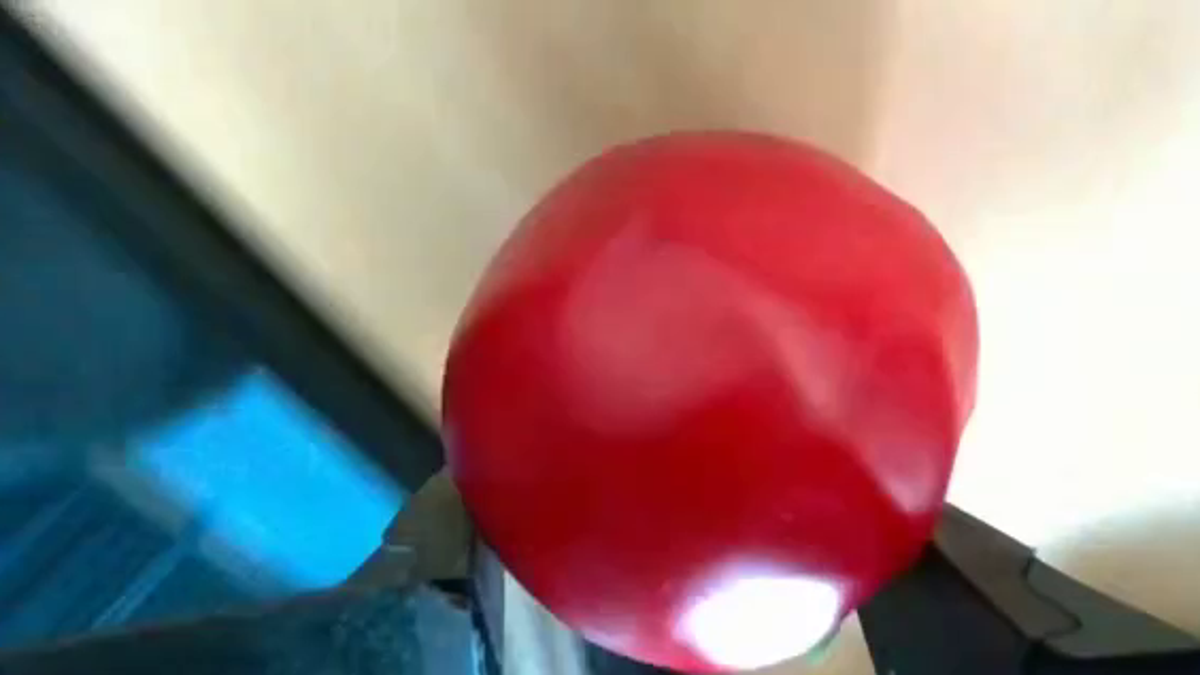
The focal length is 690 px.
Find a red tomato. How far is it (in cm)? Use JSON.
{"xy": [713, 384], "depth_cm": 6.3}
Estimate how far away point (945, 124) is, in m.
0.110
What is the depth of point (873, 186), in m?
0.076
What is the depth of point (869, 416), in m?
0.065
